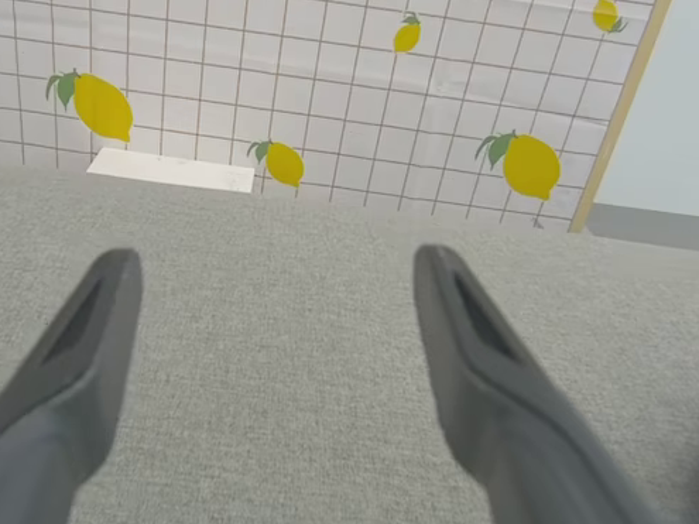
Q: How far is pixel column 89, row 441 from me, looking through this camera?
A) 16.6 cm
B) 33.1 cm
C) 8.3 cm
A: C) 8.3 cm
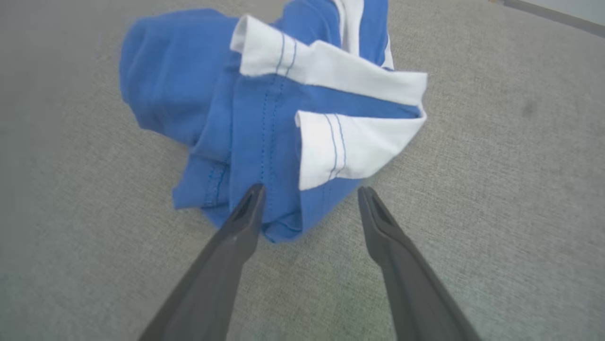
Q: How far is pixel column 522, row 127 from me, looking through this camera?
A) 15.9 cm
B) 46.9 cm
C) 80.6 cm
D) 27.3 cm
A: A) 15.9 cm
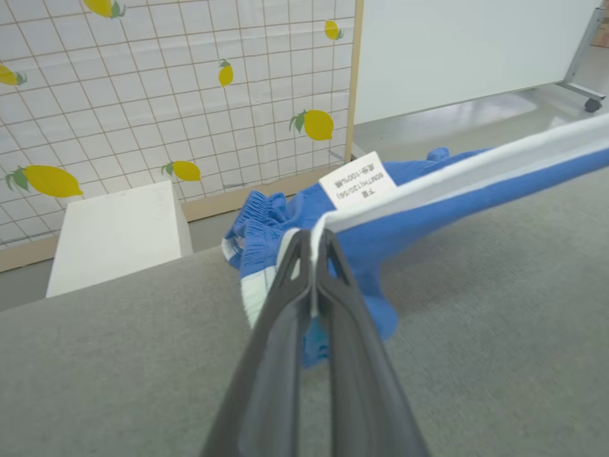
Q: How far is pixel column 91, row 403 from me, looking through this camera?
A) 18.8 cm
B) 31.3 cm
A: A) 18.8 cm
